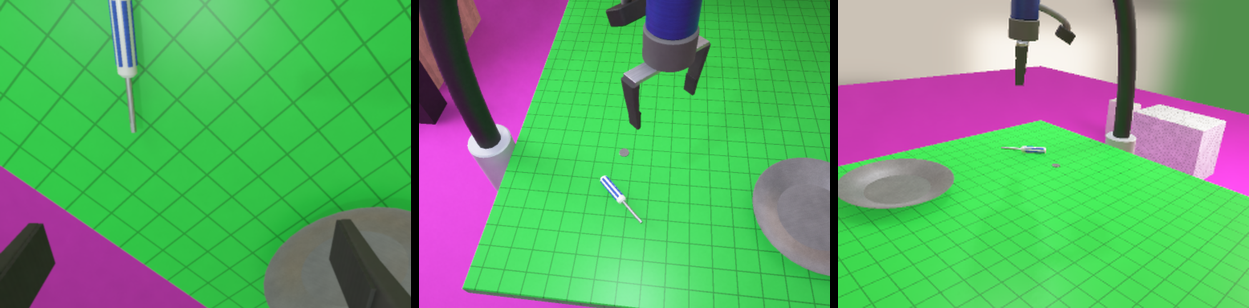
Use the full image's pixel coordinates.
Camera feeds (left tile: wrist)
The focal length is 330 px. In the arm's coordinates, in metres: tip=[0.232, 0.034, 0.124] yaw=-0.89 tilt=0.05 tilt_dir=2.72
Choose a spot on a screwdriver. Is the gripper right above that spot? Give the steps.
Screwdriver: at (124, 45)
Going straight down, the gripper lands at: (218, 81)
Offset right in the image ~ -0.077 m
Offset up in the image ~ 0.034 m
Image right, in the arm's axes = (cos(yaw), sin(yaw)) = (cos(-0.89), sin(-0.89)) = (0.629, -0.777)
Image up, in the arm's axes = (-sin(yaw), cos(yaw)) = (0.777, 0.629)
Move = offset right * image right + offset up * image up = -0.077 * (0.629, -0.777) + 0.034 * (0.777, 0.629) = (-0.022, 0.081) m
New position = tip + move = (0.232, 0.034) + (-0.022, 0.081) = (0.210, 0.115) m
Distance to move = sqrt((-0.022)**2 + 0.081**2) = 0.084 m
Lined up (within 0.02 m)? 0.084 >= 0.02, so no
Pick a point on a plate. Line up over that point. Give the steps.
Plate: at (393, 239)
Going straight down, the gripper lands at: (218, 81)
Offset right in the image ~ 0.201 m
Offset up in the image ~ -0.184 m
Image right, in the arm's axes = (cos(yaw), sin(yaw)) = (cos(-0.89), sin(-0.89)) = (0.629, -0.777)
Image up, in the arm's axes = (-sin(yaw), cos(yaw)) = (0.777, 0.629)
Move = offset right * image right + offset up * image up = 0.201 * (0.629, -0.777) + (-0.184) * (0.777, 0.629) = (-0.017, -0.272) m
New position = tip + move = (0.232, 0.034) + (-0.017, -0.272) = (0.215, -0.238) m
Distance to move = sqrt((-0.017)**2 + (-0.272)**2) = 0.273 m
Lined up before moving (within 0.02 m)? 0.273 >= 0.02, so no
